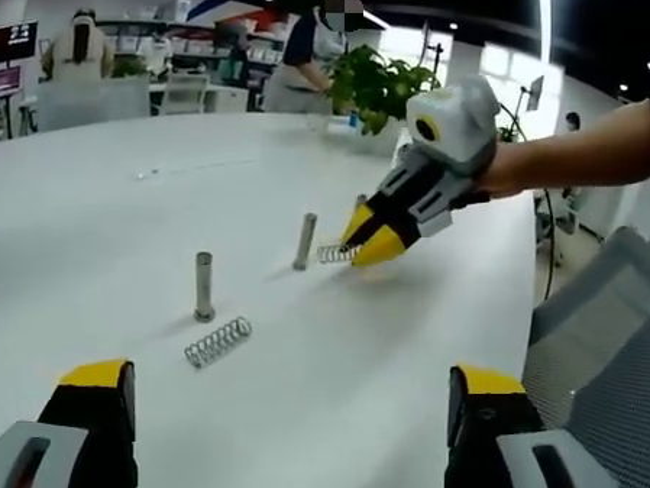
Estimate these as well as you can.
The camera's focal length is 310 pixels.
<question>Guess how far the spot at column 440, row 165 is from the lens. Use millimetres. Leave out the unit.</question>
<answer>271</answer>
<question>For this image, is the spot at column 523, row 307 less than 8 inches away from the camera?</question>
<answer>No.</answer>
